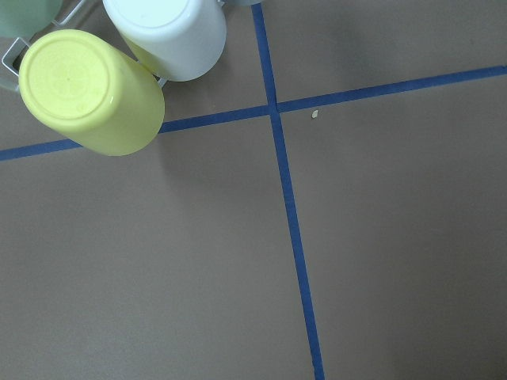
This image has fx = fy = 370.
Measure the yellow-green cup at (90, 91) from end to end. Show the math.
True span: about 9.7 cm
Opposite edges: (25, 54), (158, 130)
Span in the image = sqrt((158 - 25)^2 + (130 - 54)^2) = 153 px
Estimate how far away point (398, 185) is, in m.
0.369
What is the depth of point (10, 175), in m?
0.359
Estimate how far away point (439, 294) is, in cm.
37.5
